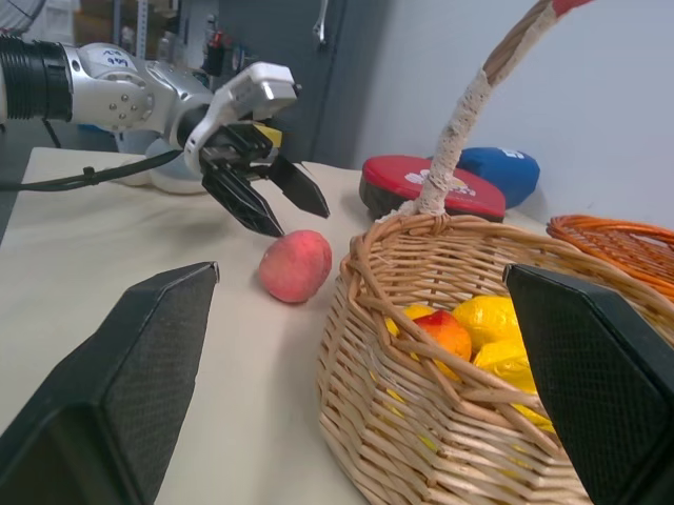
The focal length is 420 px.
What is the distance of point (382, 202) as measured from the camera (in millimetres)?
530

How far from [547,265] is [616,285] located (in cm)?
4.7

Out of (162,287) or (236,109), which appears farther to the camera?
(236,109)

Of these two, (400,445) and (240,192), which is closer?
(400,445)

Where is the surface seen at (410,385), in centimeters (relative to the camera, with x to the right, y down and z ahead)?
(3.2, 5.5, 17.2)

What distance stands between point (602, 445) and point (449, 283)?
27.1 cm

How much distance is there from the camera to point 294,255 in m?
0.33

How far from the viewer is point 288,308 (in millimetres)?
357

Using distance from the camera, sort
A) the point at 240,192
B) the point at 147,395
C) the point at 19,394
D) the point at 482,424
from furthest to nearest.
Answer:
the point at 240,192
the point at 19,394
the point at 482,424
the point at 147,395

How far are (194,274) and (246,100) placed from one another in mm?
262

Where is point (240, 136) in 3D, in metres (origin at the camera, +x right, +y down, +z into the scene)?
(-0.076, -0.095, 0.345)

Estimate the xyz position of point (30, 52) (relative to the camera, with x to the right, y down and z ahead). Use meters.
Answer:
(-0.210, -0.139, 0.287)

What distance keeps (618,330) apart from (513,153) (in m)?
0.75

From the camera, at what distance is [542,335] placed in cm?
8.4

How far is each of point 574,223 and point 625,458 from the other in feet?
2.00

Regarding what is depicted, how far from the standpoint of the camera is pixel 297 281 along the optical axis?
33.8 centimetres

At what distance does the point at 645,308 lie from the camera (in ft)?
0.90

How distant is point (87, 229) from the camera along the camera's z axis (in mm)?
386

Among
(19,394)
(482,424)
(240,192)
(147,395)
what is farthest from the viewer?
(240,192)

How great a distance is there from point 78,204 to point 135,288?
0.41 m

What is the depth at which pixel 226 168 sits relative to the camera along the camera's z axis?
1.105 ft

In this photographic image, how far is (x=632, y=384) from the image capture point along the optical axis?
6.0cm

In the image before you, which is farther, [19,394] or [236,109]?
[236,109]
